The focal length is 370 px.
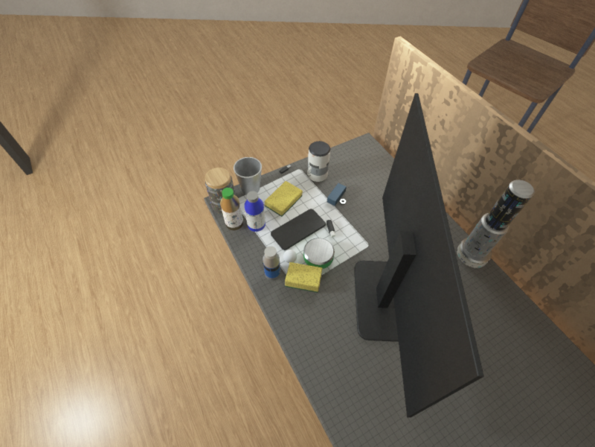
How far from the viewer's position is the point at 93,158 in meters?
2.231

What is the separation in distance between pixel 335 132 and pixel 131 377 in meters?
1.748

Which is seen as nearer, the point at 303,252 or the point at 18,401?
the point at 303,252

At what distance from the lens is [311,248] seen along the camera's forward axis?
1.018 meters

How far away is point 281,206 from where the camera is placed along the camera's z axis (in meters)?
1.110

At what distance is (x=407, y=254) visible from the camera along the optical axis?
28.68 inches

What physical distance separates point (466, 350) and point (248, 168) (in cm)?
83.6

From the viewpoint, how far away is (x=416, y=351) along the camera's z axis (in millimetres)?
710

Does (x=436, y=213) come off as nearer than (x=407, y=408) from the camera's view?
Yes

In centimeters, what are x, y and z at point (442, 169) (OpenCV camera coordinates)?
(44.1, -16.4, 112.6)

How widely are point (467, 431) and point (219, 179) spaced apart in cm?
85.0

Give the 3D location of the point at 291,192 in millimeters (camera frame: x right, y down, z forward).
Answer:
(-19, -95, 1141)

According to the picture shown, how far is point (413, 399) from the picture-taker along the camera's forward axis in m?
0.716

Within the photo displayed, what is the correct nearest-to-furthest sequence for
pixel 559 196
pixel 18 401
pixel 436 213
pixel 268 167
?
pixel 436 213 < pixel 559 196 < pixel 18 401 < pixel 268 167

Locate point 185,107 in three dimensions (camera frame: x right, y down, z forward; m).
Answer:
(-0.757, -0.782, 2.510)

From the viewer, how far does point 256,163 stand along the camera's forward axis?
1.132 meters

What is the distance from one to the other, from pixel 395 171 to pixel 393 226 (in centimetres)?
13.7

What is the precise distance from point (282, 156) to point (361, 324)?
1.501 metres

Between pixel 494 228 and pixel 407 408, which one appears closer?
pixel 407 408

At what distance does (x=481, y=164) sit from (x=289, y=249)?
561 millimetres

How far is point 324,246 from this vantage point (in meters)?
1.021

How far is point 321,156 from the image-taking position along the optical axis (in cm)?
110.4

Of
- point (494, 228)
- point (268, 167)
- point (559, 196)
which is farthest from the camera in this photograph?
point (268, 167)
